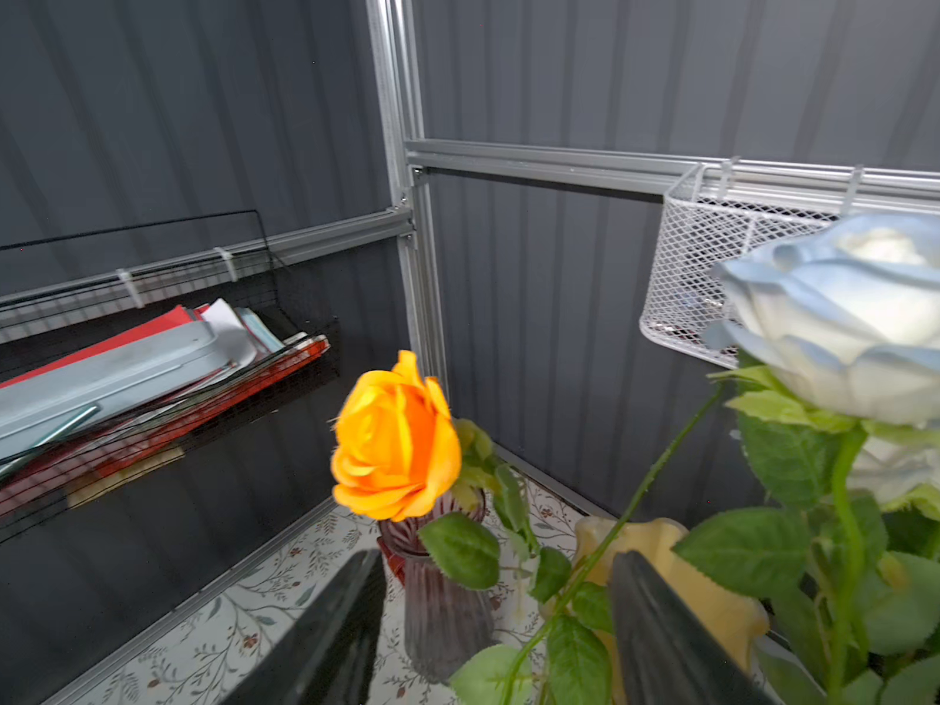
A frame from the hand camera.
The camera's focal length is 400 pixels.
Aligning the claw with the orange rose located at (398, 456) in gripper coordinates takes 4.6 cm to the left and 2.9 cm down.
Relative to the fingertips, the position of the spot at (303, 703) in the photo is lower.
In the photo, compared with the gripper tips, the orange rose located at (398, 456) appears higher.
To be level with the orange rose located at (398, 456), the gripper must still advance 7.0 cm.
